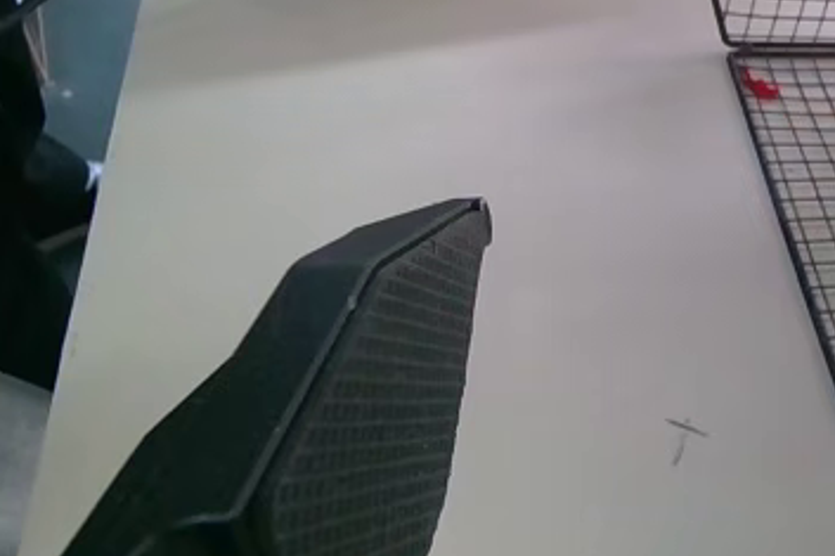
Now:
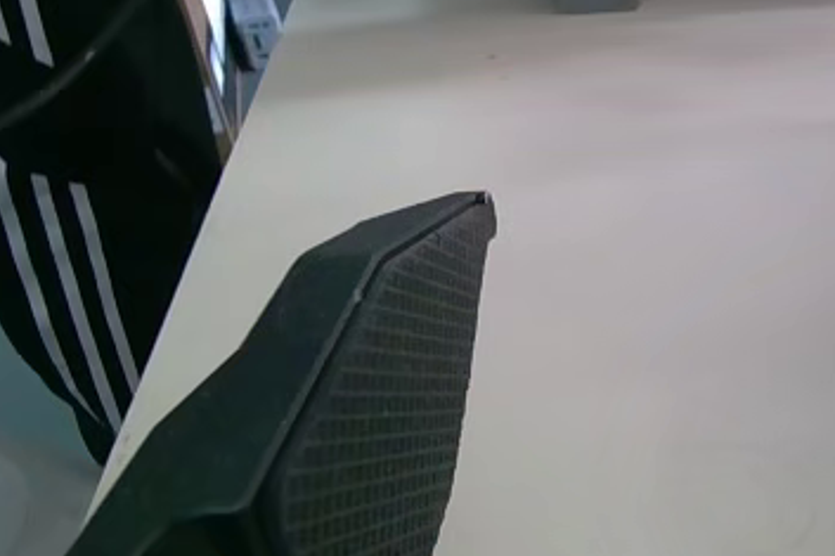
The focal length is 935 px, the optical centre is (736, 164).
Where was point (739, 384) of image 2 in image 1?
[607, 277]
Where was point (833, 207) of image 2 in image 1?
[681, 132]
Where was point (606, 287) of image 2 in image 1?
[491, 202]
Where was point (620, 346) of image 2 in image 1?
[507, 250]
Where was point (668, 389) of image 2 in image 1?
[549, 283]
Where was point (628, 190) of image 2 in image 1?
[504, 118]
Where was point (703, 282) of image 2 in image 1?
[574, 197]
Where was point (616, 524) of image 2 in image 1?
[514, 386]
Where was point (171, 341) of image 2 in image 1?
[100, 257]
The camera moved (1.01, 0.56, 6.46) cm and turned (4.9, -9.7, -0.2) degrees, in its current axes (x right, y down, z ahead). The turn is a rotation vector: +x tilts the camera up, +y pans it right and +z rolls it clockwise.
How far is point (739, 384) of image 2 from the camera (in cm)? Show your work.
In image 1: (607, 277)
Lens distortion: small
Without the rotation = (607, 277) rotated by (-4.9, 9.7, 0.2) degrees = (765, 358)
Disparity in x = 765 - 739 = 26 px
Pixels from centre = 765 - 736 = 29 px
Depth = (focal length * move right - pixels from centre * move ahead) / disparity = (935 * 1.01 - 29 * 6.46) / 26 = (944.35 - 187.34) / 26 = 757.01 / 26 = 29.1 cm
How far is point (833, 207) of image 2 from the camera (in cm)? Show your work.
In image 1: (681, 132)
Lens distortion: small
Without the rotation = (681, 132) rotated by (-4.9, 9.7, 0.2) degrees = (840, 212)
Disparity in x = 840 - 833 = 7 px, too small to triangulate
Depth by eye: about 35.9 cm
